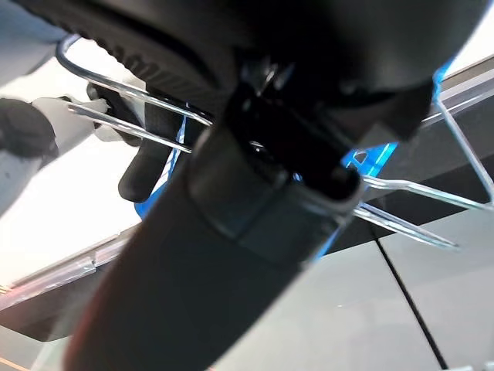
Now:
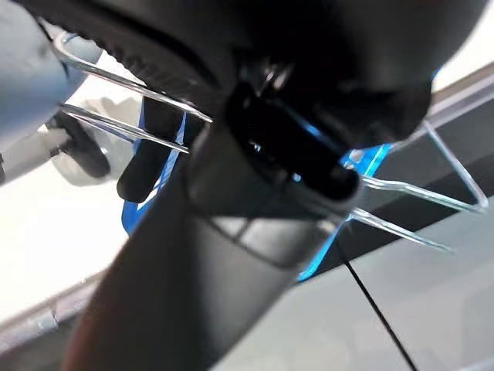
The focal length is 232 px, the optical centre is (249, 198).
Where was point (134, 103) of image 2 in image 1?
hidden
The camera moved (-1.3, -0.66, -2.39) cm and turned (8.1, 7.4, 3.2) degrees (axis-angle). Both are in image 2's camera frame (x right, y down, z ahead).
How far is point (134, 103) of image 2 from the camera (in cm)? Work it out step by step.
Same point in image 1: hidden, so can't triangulate
Estimated depth ≈ 49.7 cm
